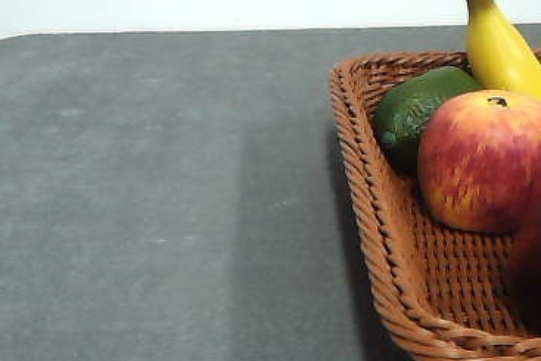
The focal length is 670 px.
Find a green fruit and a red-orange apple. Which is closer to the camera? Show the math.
Green fruit: pixel (407, 106), depth ≈ 38.9 cm
Red-orange apple: pixel (490, 148), depth ≈ 31.9 cm
Compare the depths: 31.9 < 38.9
Closer to the camera: red-orange apple
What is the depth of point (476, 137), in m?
0.322
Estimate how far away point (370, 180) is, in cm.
30.1
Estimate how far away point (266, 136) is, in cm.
48.7
